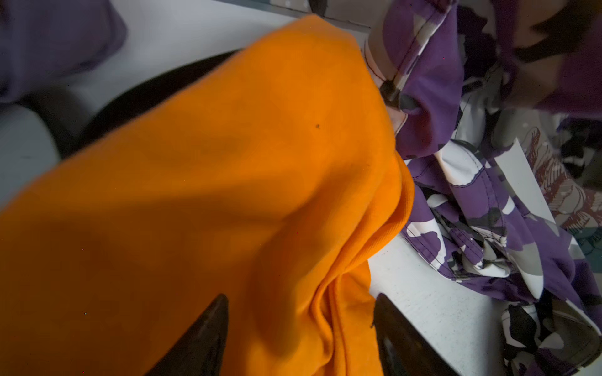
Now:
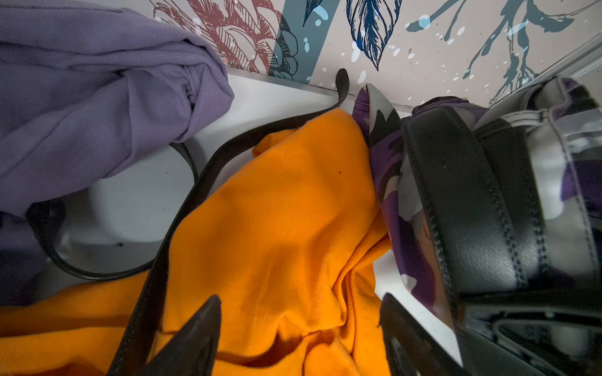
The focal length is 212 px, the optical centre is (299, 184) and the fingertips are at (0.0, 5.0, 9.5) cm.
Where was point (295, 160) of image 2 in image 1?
[226, 112]
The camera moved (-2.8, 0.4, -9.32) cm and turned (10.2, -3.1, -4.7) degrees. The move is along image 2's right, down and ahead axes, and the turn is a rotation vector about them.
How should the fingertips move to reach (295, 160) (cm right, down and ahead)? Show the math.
Same point in image 1: (226, 112)
Lens distortion: small
Corrected for the turn = (226, 112) rotated by (-10.2, 3.1, 4.7) degrees = (246, 148)
Disparity in x = 246 - 295 = -49 px
Pixels from centre = 246 - 299 = -53 px
Depth = (focal length * move right - pixels from centre * move ahead) / disparity = (212 * (-2.8) - (-53) * (-9.32)) / (-49) = (-593.6 - 493.96) / (-49) = -1087.56 / (-49) = 22.2 cm
Right of the camera: about -0.4 cm
Down from the camera: about -2.3 cm
From the fingertips = (right, down, depth) - fingertips = (-0.4, -2.3, 22.2) - (0.0, 5.0, 9.5) = (-0.4, -7.3, 12.7) cm
Is that point where the fingertips would close? no
